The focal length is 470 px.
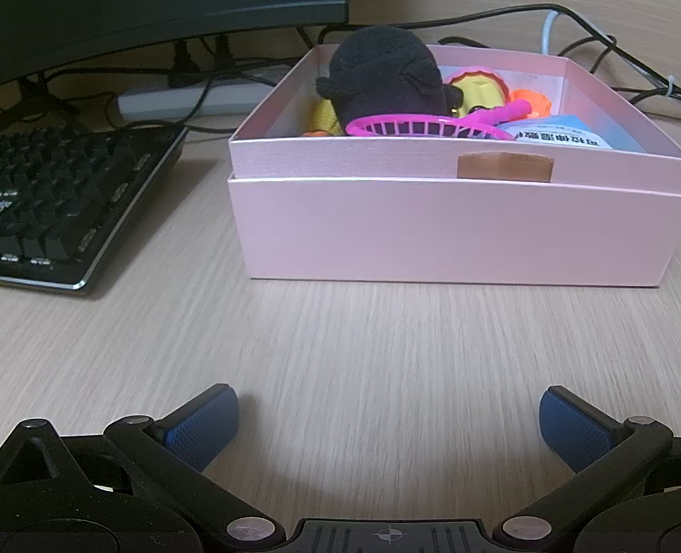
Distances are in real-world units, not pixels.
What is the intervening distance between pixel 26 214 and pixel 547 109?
0.363 m

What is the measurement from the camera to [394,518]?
125 mm

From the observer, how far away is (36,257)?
211 mm

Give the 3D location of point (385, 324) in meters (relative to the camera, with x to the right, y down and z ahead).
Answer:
(0.018, 0.020, 0.190)

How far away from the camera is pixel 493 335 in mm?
181

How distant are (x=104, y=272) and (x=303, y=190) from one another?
0.405 feet

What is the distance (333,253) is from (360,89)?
0.115m

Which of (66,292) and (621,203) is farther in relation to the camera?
(66,292)

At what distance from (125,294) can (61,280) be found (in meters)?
0.036

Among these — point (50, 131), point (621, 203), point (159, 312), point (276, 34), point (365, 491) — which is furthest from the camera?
point (276, 34)

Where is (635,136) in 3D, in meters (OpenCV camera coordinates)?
(0.150, -0.073, 0.198)

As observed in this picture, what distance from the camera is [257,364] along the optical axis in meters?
0.178

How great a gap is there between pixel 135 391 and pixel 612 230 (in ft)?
0.686

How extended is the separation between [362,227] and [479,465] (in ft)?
0.346

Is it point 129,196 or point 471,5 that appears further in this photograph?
point 471,5

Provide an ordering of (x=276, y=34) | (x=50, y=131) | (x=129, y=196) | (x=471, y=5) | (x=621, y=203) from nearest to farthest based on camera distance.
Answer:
(x=621, y=203), (x=129, y=196), (x=50, y=131), (x=471, y=5), (x=276, y=34)

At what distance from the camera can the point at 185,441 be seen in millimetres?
105

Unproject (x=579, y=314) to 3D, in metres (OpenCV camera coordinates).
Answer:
(0.104, 0.017, 0.186)

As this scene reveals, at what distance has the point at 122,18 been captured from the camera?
300 millimetres

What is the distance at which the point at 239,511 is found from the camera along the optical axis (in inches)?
2.63

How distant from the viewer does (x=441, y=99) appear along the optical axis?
0.252m

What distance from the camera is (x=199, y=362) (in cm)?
17.9

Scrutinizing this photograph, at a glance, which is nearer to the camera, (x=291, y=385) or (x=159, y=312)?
(x=291, y=385)
